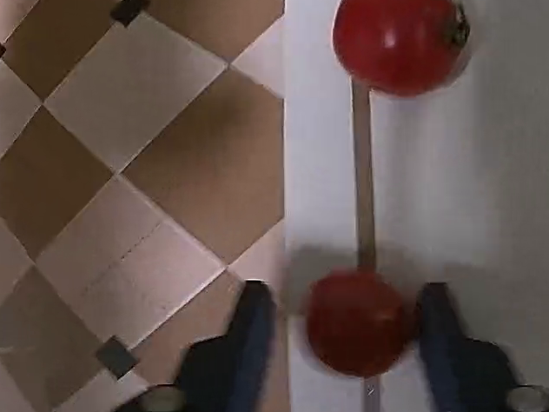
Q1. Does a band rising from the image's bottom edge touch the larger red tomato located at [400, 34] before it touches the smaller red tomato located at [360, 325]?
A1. no

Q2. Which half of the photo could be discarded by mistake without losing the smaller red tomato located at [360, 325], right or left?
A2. left

